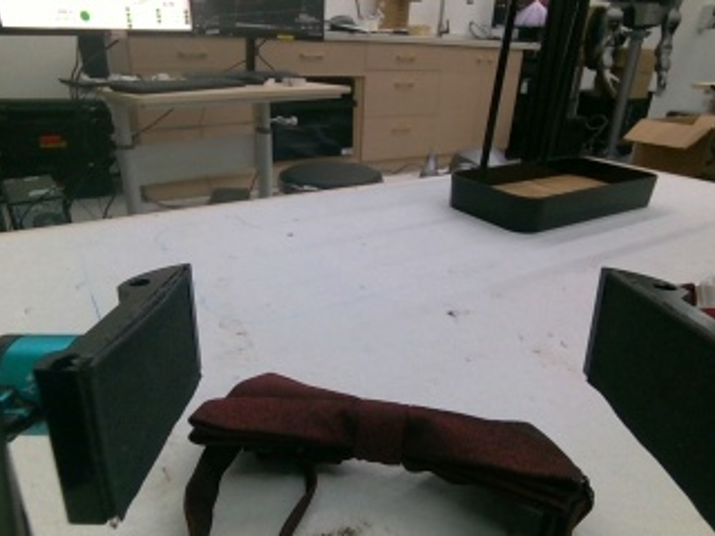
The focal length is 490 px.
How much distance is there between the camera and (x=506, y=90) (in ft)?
11.138

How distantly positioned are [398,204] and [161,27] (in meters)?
1.491

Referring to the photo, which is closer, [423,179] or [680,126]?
[423,179]

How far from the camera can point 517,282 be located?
0.314 meters

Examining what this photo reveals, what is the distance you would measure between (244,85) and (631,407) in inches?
66.58

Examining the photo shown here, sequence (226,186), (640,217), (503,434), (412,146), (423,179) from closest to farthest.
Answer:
(503,434), (640,217), (423,179), (226,186), (412,146)

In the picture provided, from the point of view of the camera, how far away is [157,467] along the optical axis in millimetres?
167

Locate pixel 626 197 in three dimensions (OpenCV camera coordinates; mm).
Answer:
(249, -65, 454)

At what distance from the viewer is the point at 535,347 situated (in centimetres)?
24.6

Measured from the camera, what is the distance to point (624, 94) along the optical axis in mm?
3315

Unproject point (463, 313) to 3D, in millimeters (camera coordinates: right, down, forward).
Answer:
(59, 26, 275)

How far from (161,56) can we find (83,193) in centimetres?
75.2

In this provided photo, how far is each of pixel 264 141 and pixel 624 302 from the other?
2.035 metres

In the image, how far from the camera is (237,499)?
0.515ft

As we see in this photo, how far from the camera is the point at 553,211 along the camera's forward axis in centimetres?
40.0

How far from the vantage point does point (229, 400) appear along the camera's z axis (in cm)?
15.9

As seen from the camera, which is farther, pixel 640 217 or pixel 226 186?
pixel 226 186
